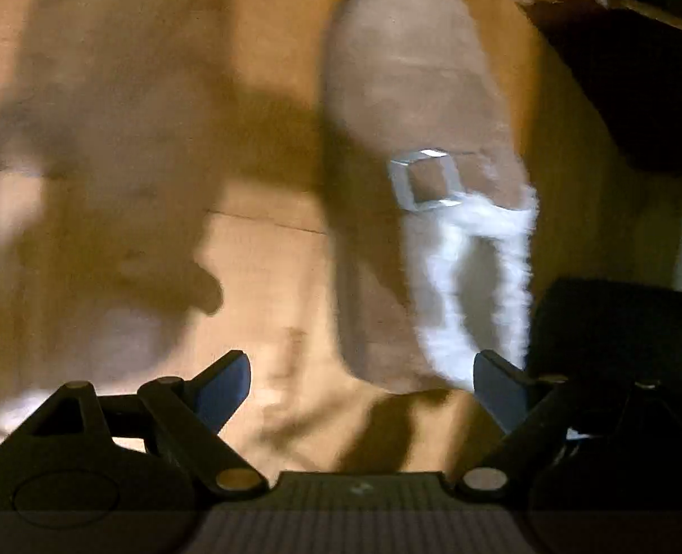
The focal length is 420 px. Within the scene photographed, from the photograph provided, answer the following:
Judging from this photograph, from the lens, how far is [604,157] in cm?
55.0

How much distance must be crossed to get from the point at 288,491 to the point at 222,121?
0.555 feet

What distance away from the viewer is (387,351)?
0.705ft

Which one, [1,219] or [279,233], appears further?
[279,233]

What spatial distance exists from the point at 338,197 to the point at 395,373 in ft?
0.323

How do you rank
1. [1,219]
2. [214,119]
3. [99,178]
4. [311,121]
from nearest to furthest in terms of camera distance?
[1,219], [99,178], [214,119], [311,121]

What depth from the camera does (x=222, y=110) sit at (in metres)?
0.181

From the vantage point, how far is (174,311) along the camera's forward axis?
0.188 meters

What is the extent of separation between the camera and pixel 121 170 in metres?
0.157

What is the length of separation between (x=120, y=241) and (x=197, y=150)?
54 millimetres

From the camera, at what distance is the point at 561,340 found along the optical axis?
1.352 ft

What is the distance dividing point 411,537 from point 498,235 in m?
0.173

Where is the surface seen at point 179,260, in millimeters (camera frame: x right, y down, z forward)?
(-75, -7, 185)

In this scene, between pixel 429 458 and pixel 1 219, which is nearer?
pixel 1 219

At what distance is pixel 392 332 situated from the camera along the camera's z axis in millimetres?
209

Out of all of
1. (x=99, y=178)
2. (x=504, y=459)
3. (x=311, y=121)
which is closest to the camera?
(x=504, y=459)

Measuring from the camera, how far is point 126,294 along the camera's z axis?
6.71 inches

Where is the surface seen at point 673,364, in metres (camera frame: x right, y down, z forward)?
(0.319, 0.089, 0.306)

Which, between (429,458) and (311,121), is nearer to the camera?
(311,121)

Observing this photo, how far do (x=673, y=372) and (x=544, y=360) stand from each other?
5.98 inches

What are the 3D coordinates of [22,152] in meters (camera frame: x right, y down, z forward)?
(-0.126, -0.047, 0.125)

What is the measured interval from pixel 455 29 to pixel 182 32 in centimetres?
14.0

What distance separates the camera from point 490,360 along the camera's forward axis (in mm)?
122
